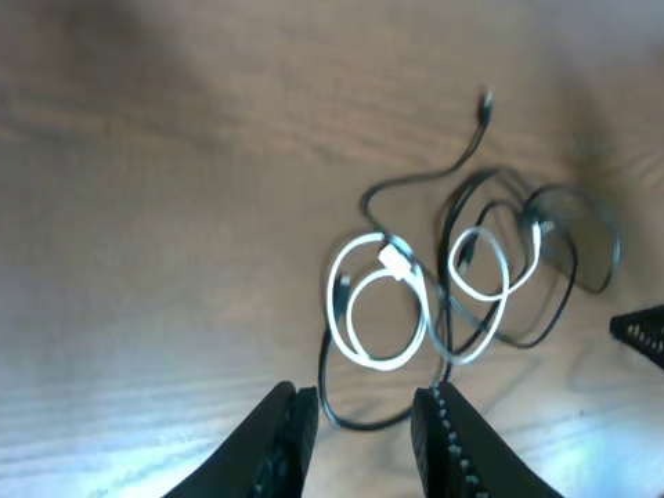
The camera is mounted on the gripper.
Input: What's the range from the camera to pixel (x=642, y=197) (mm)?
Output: 546 mm
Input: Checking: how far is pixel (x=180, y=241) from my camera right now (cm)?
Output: 28.1 cm
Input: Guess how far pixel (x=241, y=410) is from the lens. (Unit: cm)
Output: 28.9 cm
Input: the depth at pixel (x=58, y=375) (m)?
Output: 0.247 m
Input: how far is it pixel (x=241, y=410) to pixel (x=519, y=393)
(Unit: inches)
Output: 10.4 in
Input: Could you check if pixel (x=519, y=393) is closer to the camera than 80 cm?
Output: yes
